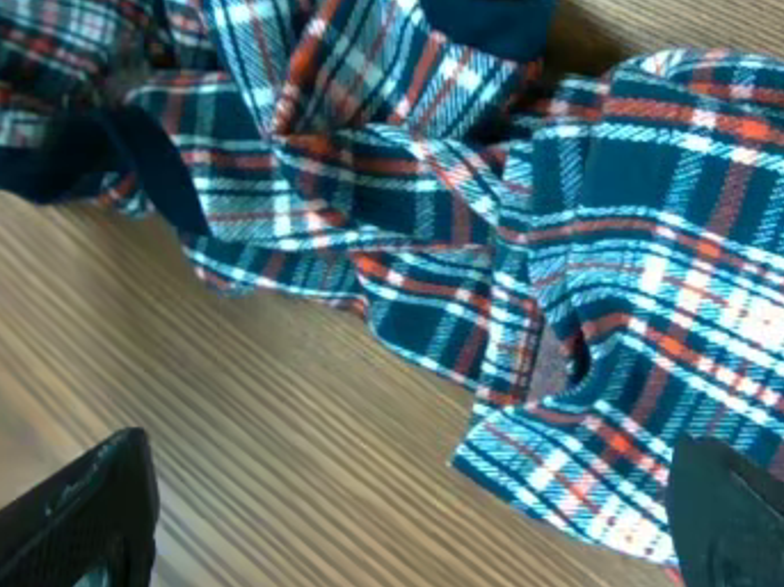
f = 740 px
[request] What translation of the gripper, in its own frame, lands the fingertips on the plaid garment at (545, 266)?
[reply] right: 1.4 in, down: 1.7 in, forward: 5.0 in
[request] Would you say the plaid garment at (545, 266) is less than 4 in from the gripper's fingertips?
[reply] no
